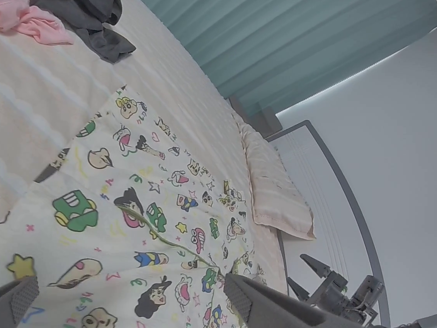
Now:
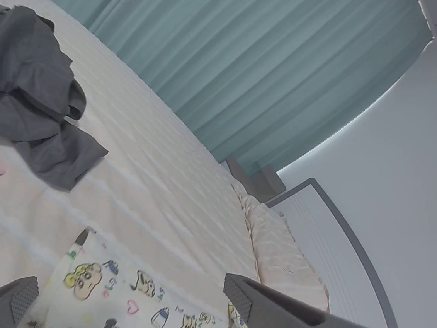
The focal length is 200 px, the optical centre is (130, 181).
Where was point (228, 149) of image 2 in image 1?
[231, 87]
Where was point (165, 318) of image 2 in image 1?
[177, 153]
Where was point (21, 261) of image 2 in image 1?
[91, 87]
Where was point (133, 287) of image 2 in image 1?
[156, 123]
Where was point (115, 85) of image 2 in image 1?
[133, 13]
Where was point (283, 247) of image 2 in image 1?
[274, 169]
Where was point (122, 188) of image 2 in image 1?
[145, 75]
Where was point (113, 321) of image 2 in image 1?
[144, 138]
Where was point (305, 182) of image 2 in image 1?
[300, 123]
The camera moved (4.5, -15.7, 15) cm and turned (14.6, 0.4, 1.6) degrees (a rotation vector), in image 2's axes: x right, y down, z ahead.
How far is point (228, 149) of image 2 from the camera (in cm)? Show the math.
Same point in image 1: (231, 87)
Lens distortion: too large to triangulate
Estimated depth ≈ 145.0 cm
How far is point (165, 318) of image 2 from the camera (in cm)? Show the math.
Same point in image 1: (177, 153)
Lens distortion: too large to triangulate
Estimated depth ≈ 26.0 cm
